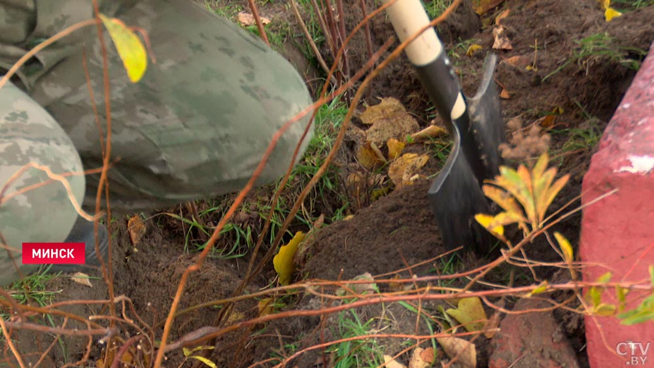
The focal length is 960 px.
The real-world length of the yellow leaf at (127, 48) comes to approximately 5 cm.
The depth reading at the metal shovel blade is 114 cm.
